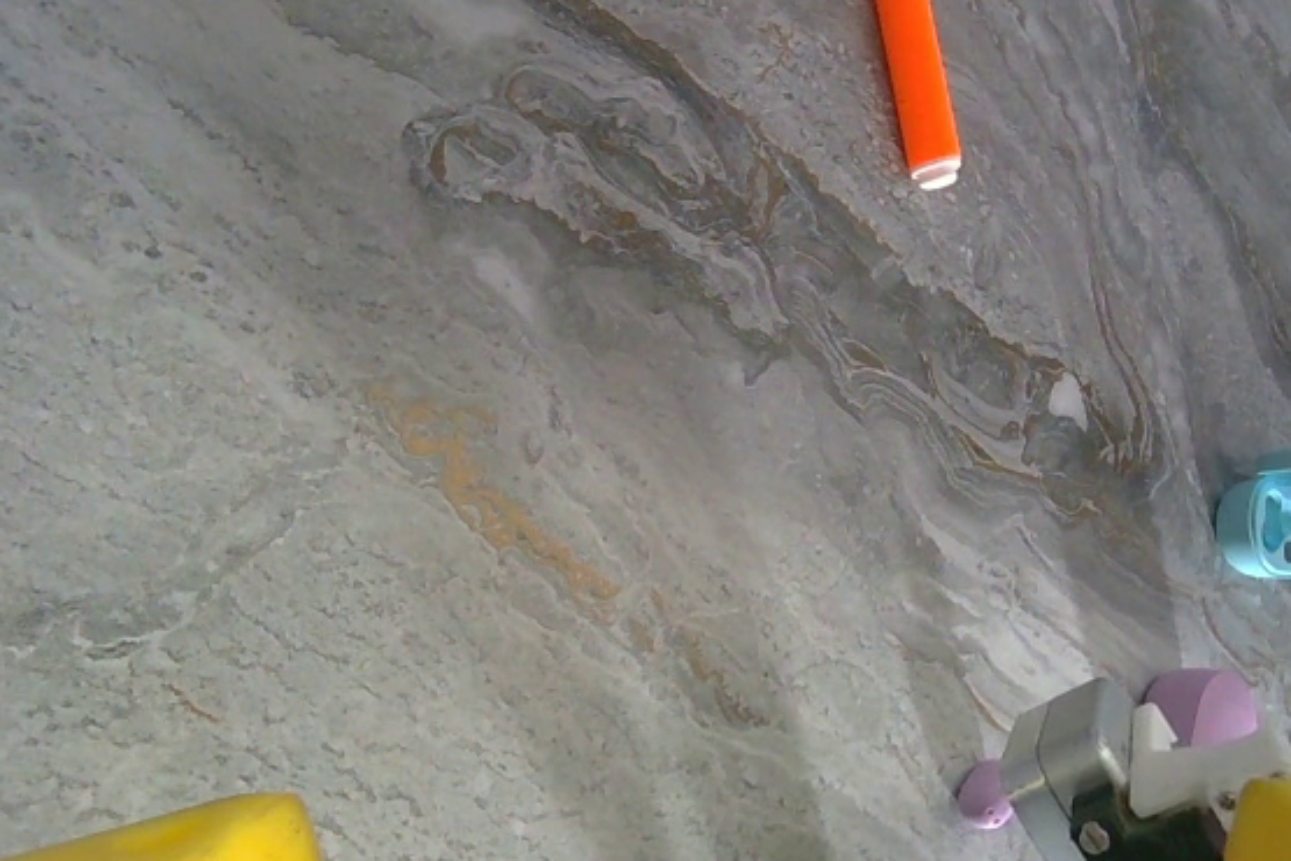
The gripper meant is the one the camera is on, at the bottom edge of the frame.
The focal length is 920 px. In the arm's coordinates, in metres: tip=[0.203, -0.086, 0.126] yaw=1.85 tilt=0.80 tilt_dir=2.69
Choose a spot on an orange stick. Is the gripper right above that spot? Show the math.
Orange stick: pixel (910, 52)
Going straight down, the gripper lands at: (443, 712)
Error right in the image ≈ 0.128 m
Error up in the image ≈ 0.187 m
Image right, in the arm's axes = (cos(yaw), sin(yaw)) = (cos(1.85), sin(1.85)) = (-0.276, 0.961)
Image up, in the arm's axes = (-sin(yaw), cos(yaw)) = (-0.961, -0.276)
Move = error right · image right + error up · image up = 0.128 · (-0.276, 0.961) + 0.187 · (-0.961, -0.276) = (-0.215, 0.071) m
Goal = tip + move = (0.203, -0.086) + (-0.215, 0.071) = (-0.012, -0.015) m
Length of the move = √((-0.215)² + 0.071²) = 0.226 m
Lined up (within 0.02 m)? 0.226 ≥ 0.02, so no
